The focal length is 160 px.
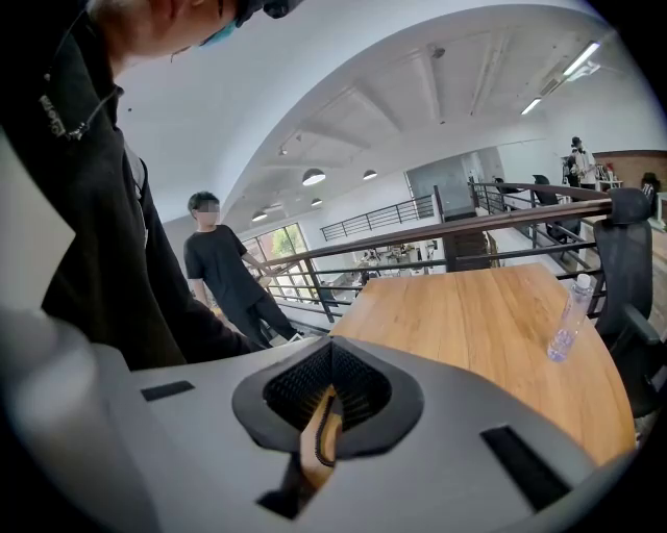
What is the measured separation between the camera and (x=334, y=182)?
22.009ft

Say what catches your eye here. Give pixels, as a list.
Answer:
- black chair [624, 272]
- clear bottle [568, 322]

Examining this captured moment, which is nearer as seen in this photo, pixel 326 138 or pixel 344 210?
pixel 326 138

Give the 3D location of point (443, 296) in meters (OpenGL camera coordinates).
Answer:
(0.480, -0.145, -0.603)

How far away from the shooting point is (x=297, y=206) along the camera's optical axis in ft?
21.069

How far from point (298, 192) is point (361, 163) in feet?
9.809

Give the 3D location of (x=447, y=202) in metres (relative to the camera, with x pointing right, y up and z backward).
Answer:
(4.301, 2.298, -4.998)

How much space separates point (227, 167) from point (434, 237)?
2.485 meters

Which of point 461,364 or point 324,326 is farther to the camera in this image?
point 324,326

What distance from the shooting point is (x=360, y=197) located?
6.702 m

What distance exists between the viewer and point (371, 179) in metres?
6.125

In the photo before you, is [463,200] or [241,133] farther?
[463,200]

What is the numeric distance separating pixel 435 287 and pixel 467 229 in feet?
1.230

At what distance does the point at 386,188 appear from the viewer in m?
5.968

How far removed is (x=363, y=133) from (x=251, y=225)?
5.274 meters

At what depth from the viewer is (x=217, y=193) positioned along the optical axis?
7.180 feet

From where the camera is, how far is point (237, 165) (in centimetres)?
154.2

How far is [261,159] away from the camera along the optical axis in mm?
1434
